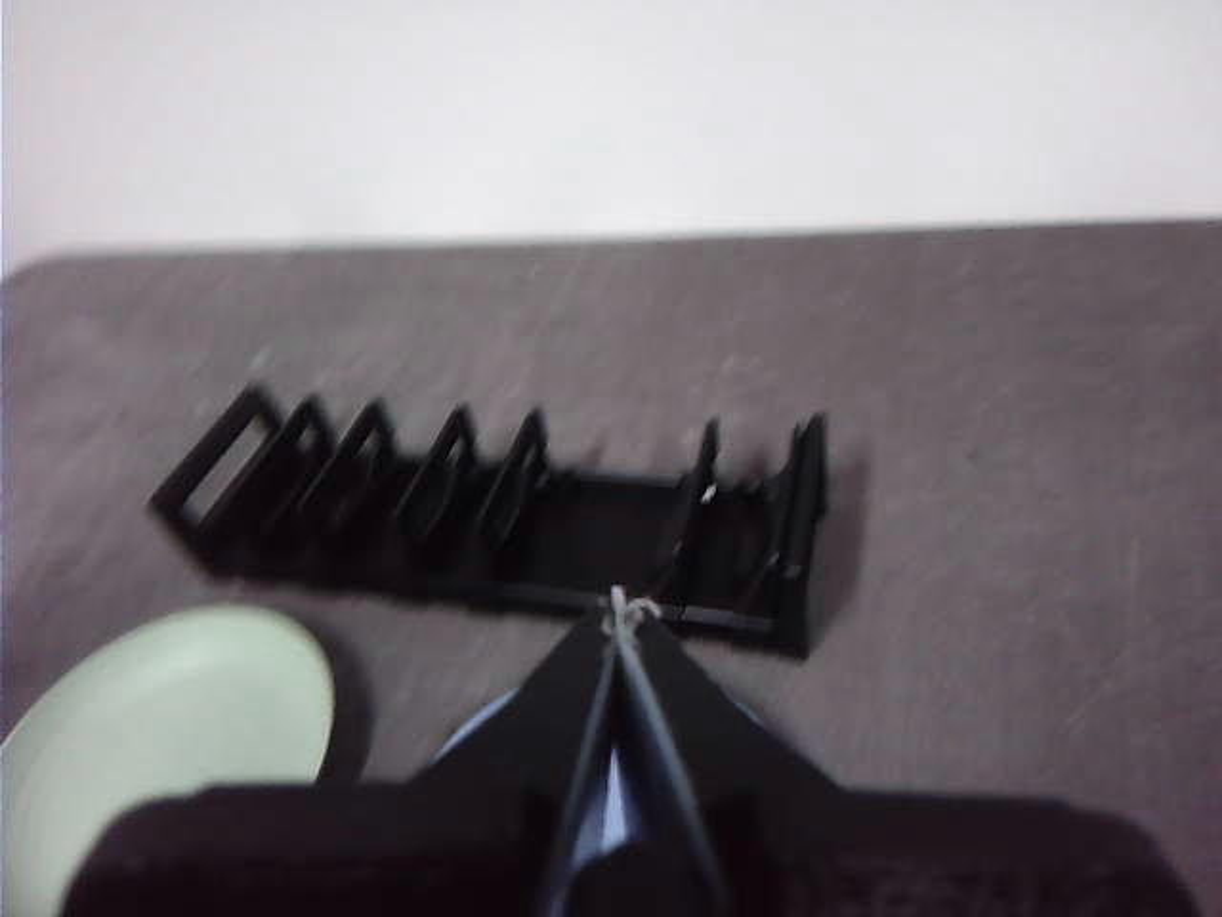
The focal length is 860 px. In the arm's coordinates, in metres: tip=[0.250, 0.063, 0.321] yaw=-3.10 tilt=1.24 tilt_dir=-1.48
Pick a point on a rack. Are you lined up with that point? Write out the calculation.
Rack: pixel (518, 518)
Where the gripper would land if it went straight down: below the picture
Gap right in the picture ≈ -0.107 m
Gap up in the picture ≈ 0.311 m
Picture right, in the arm's axes = (cos(yaw), sin(yaw)) = (cos(-3.10), sin(-3.10)) = (-0.999, -0.042)
Picture up, in the arm's axes = (-sin(yaw), cos(yaw)) = (0.042, -0.999)
Move = gap right * picture right + gap up * picture up = -0.107 * (-0.999, -0.042) + 0.311 * (0.042, -0.999) = (0.120, -0.306) m
Goal = tip + move = (0.250, 0.063) + (0.120, -0.306) = (0.370, -0.243) m
Distance to move = sqrt(0.120^2 + (-0.306)^2) = 0.329 m
Lined up (within 0.02 m)? 0.329 >= 0.02, so no
